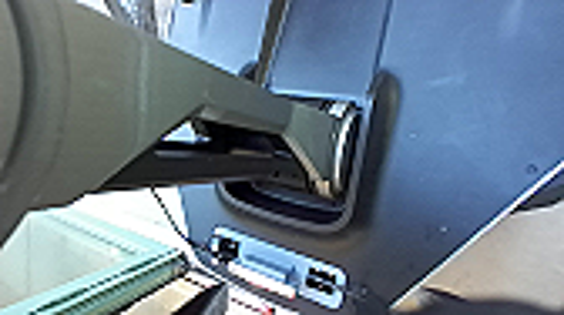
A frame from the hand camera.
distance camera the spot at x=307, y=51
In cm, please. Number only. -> 47.0
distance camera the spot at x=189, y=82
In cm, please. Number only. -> 14.9
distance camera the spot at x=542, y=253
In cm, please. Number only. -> 52.8
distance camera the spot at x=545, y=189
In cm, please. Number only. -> 31.7
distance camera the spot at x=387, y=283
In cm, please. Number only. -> 37.0
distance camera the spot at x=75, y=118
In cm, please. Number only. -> 10.3
